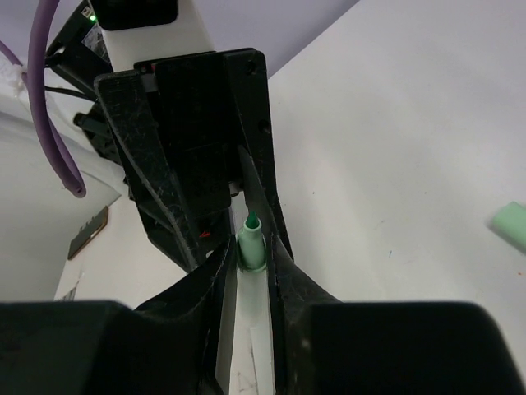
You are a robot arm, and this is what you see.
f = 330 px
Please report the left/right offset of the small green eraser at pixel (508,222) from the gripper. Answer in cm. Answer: right: 19.6 centimetres
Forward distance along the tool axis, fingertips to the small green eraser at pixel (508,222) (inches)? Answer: 2.6 inches
